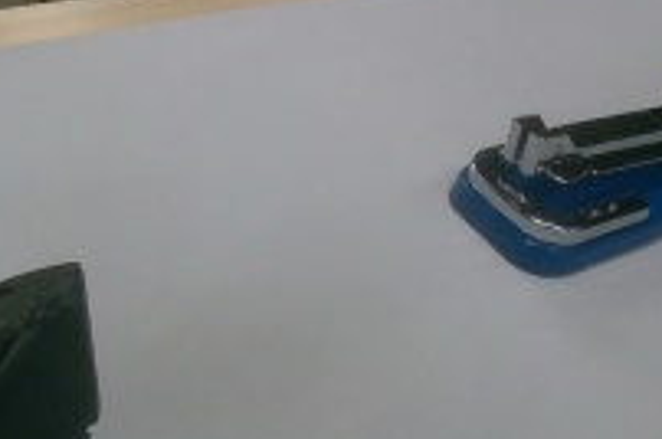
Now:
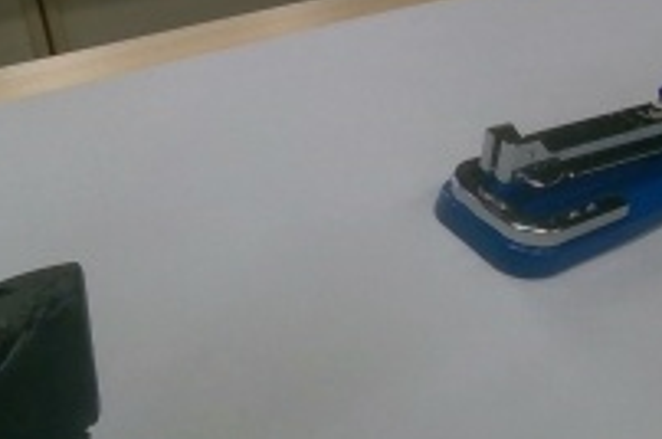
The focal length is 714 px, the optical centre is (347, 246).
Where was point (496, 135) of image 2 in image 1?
[523, 126]
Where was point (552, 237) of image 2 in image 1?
[571, 236]
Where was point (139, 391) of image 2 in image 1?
[136, 369]
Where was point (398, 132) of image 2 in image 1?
[412, 112]
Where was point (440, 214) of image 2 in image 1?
[456, 204]
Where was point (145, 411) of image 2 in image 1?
[142, 391]
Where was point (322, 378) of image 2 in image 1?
[329, 368]
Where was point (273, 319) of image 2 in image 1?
[279, 301]
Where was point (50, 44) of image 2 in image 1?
out of view
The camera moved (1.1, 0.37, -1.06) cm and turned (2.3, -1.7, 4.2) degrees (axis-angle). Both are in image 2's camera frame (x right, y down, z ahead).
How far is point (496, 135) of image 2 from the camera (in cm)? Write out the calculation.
In image 1: (523, 126)
Lens distortion: small
Corrected for the turn = (523, 126) rotated by (-2.3, 1.7, -4.2) degrees = (536, 141)
Parallax in x = 536 - 496 = 40 px
Pixels from centre = 536 - 347 = 189 px
Depth = (focal length * move right - pixels from centre * move ahead) / parallax = (714 * 1.1 - 189 * (-1.06)) / 40 = (785.4 - (-200.34)) / 40 = 985.74 / 40 = 24.6 cm
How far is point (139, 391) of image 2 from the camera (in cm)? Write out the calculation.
In image 1: (136, 369)
Lens distortion: small
Corrected for the turn = (136, 369) rotated by (-2.3, 1.7, -4.2) degrees = (168, 412)
Parallax in x = 168 - 139 = 29 px
Pixels from centre = 168 - 347 = -179 px
Depth = (focal length * move right - pixels from centre * move ahead) / parallax = (714 * 1.1 - (-179) * (-1.06)) / 29 = (785.4 - 189.74) / 29 = 595.66 / 29 = 20.5 cm
